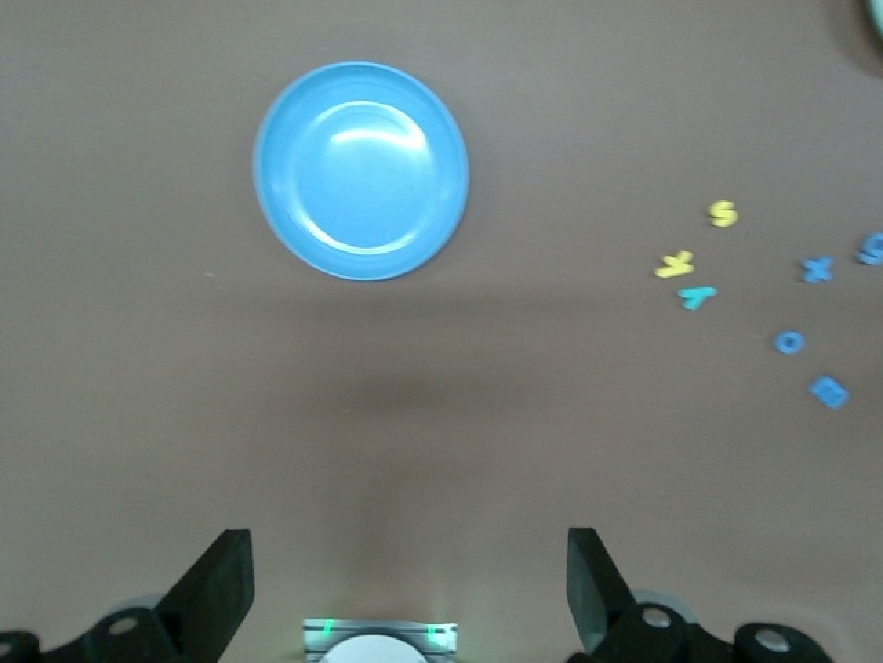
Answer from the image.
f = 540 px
Prompt: In the direction the fingers point, how far is the blue plate near (363, 165) ahead of the jaws? Measure in inches. Number only.
Response: 14.5

Prompt: What is the two-direction offset between the gripper axis and the blue plate near (363, 165)? Measure in inches. Number only. Use signs: + is right and down.
Response: -2.7, -7.8

